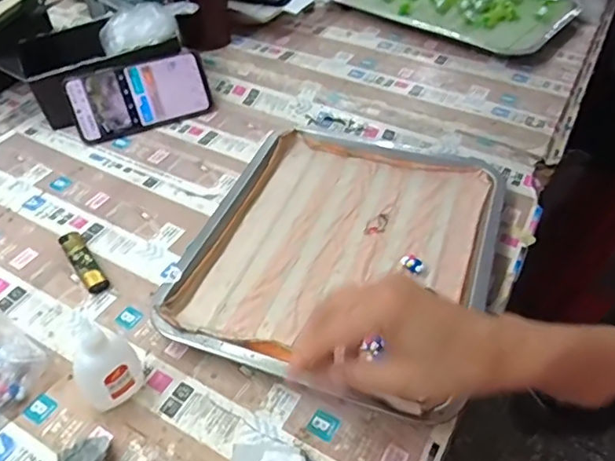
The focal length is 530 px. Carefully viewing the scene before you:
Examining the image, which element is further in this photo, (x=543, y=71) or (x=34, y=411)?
(x=543, y=71)

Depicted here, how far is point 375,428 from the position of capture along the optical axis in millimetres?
386

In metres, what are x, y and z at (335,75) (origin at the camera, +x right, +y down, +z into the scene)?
(0.036, -0.197, 0.677)

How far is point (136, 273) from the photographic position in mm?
490

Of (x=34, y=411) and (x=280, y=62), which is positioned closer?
(x=34, y=411)

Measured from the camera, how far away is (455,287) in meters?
0.47

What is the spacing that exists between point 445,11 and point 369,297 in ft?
2.03

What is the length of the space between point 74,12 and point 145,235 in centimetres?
46.9

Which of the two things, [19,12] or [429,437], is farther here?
[19,12]

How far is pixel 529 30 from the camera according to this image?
753mm

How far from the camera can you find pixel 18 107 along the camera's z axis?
0.67 m

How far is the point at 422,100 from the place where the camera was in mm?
637

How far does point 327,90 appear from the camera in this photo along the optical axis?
659mm

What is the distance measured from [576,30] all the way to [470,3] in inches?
5.95

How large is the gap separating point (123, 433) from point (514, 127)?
19.50 inches

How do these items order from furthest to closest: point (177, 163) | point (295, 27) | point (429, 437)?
point (295, 27) → point (177, 163) → point (429, 437)

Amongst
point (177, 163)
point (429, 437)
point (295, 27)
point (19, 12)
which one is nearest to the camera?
point (429, 437)

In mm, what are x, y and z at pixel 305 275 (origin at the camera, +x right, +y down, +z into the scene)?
(-1, 41, 485)

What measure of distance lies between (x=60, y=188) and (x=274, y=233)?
0.24m

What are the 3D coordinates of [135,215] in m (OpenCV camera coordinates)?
(-0.176, -0.015, 0.544)

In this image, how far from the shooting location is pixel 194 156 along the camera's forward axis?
60.7 cm

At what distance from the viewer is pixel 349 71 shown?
684 millimetres

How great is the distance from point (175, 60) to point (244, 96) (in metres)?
0.10
